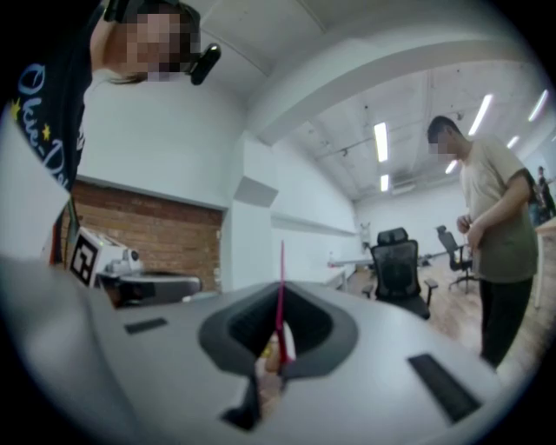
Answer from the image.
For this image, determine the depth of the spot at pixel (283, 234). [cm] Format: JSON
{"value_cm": 171.2}

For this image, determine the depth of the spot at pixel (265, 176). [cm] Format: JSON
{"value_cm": 114.7}

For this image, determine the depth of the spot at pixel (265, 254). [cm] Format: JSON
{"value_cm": 113.1}

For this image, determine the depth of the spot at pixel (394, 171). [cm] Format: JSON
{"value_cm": 367.1}

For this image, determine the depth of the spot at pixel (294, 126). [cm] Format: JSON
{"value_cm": 109.8}

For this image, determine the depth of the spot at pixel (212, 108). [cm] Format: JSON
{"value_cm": 110.8}

